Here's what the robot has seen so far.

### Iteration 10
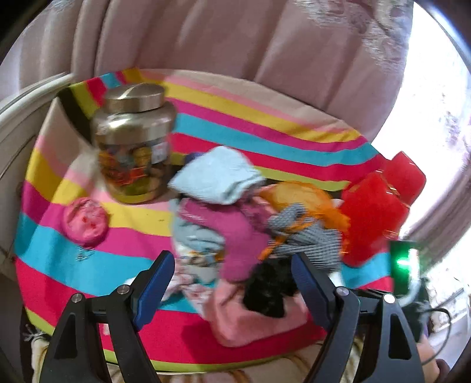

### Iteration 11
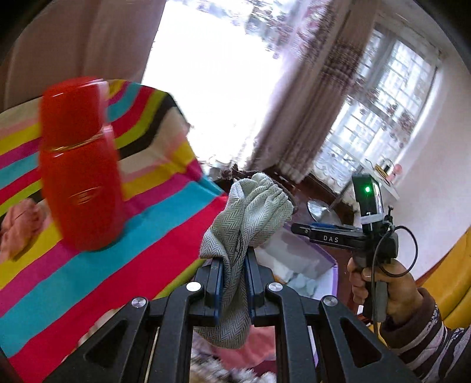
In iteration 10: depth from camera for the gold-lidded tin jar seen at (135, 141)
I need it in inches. 6.9
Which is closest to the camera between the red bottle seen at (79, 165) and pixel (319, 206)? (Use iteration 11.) red bottle seen at (79, 165)
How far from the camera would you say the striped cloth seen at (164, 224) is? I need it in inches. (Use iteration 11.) 11.8
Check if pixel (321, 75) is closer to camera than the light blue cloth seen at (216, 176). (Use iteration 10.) No
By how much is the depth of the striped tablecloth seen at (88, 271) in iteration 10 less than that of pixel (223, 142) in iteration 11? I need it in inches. 42.2
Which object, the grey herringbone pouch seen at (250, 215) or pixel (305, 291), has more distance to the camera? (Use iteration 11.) pixel (305, 291)
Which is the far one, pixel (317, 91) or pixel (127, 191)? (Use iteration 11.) pixel (317, 91)
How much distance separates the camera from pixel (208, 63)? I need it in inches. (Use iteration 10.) 15.4
